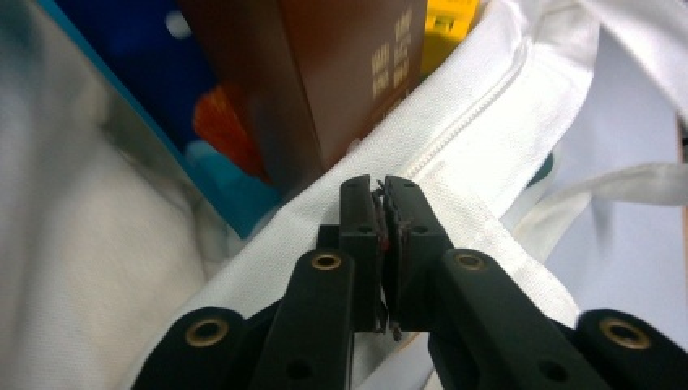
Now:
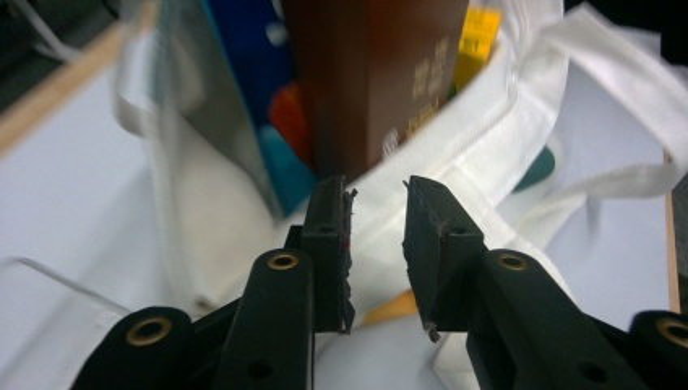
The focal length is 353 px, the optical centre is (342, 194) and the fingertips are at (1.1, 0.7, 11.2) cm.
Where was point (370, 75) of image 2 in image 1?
[305, 73]
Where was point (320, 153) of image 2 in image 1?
[269, 162]
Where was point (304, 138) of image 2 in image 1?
[246, 149]
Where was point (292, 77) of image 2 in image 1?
[215, 80]
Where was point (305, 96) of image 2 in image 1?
[233, 99]
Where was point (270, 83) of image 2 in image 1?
[183, 88]
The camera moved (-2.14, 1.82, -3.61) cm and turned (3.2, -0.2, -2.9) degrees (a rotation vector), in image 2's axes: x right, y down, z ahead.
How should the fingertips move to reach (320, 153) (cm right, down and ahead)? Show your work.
In image 1: (269, 162)
Lens distortion: small
With the camera's turn undone = (269, 162) rotated by (-3.2, 0.2, 2.9) degrees = (272, 178)
Disparity in x = 272 - 320 = -48 px
Pixels from centre = 272 - 342 = -70 px
Depth = (focal length × move right - pixels from centre × move ahead) / disparity = (353 × (-2.14) - (-70) × (-3.61)) / (-48) = (-755.42 - 252.7) / (-48) = -1008.12 / (-48) = 21.0 cm
Right of the camera = (x - centre x) × depth / focal length = (320 - 342) × 21.0 / 353 = -1.3 cm
Down from the camera = (y - centre y) × depth / focal length = (153 - 194) × 21.0 / 353 = -2.4 cm
Offset = (right, down, depth) - fingertips = (-1.3, -2.4, 21.0) - (1.1, 0.7, 11.2) = (-2.4, -3.1, 9.8) cm
Would the fingertips close on that exact spot? no
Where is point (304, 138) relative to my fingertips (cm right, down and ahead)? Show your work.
In image 1: (246, 149)
Lens distortion: small
With the camera's turn undone = (246, 149) rotated by (-3.2, 0.2, 2.9) degrees = (250, 164)
Disparity in x = 250 - 304 = -54 px
Pixels from centre = 250 - 342 = -92 px
Depth = (focal length × move right - pixels from centre × move ahead) / disparity = (353 × (-2.14) - (-92) × (-3.61)) / (-54) = (-755.42 - 332.12) / (-54) = -1087.54 / (-54) = 20.1 cm
Right of the camera = (x - centre x) × depth / focal length = (304 - 342) × 20.1 / 353 = -2.2 cm
Down from the camera = (y - centre y) × depth / focal length = (138 - 194) × 20.1 / 353 = -3.2 cm
Offset = (right, down, depth) - fingertips = (-2.2, -3.2, 20.1) - (1.1, 0.7, 11.2) = (-3.3, -3.9, 8.9) cm
Would the fingertips close on that exact spot? no
